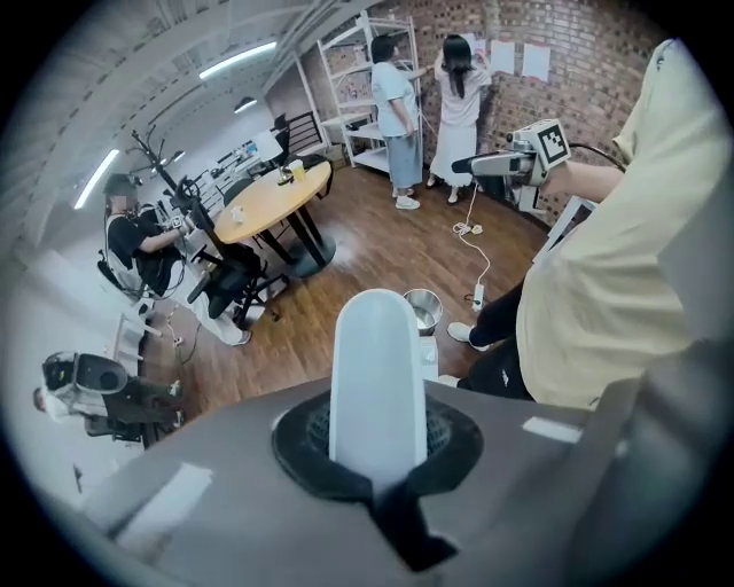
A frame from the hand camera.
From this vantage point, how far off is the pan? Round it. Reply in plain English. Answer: I'd say 1.1 m.
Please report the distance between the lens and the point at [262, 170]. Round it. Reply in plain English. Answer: About 1.8 m from the camera.
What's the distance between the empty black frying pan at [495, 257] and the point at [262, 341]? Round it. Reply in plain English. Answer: I'd need a view that shows the empty black frying pan, and this one doesn't.
